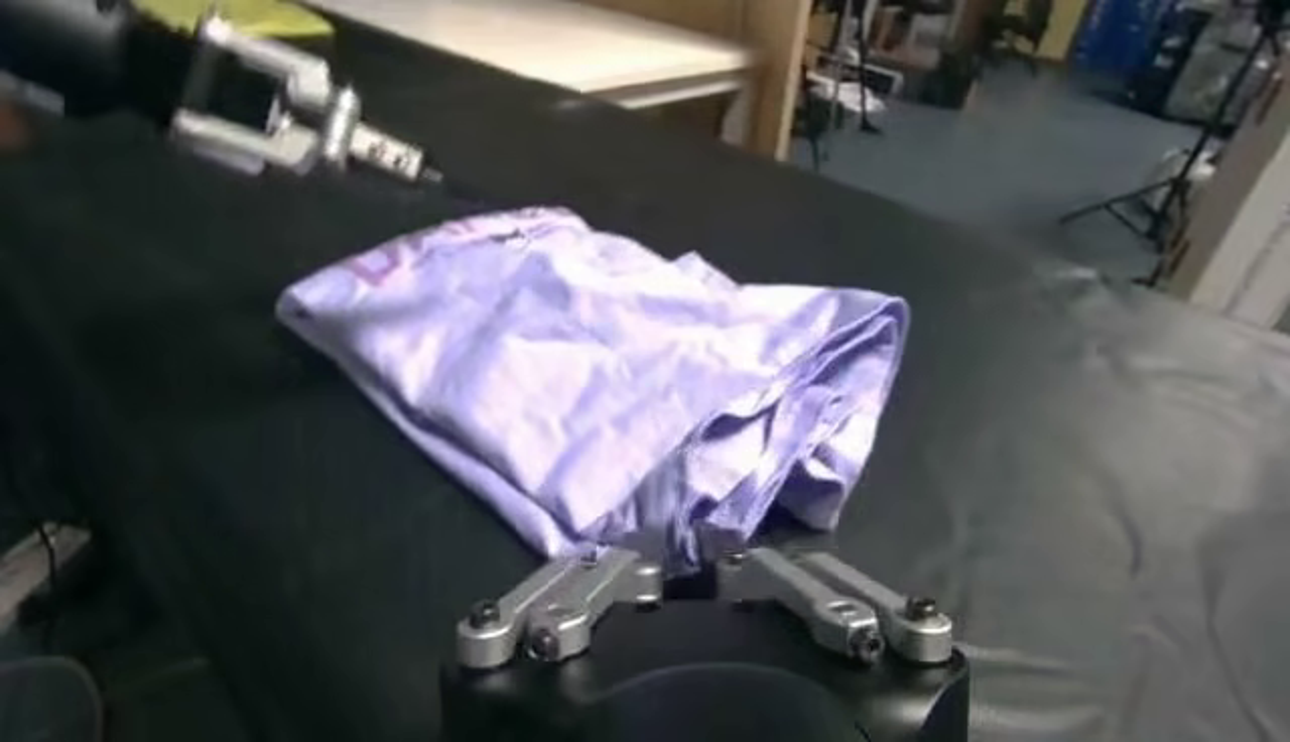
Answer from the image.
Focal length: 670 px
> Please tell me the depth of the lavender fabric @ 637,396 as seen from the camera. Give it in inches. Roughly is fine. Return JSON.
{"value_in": 11}
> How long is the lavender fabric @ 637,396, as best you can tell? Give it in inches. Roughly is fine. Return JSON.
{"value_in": 11}
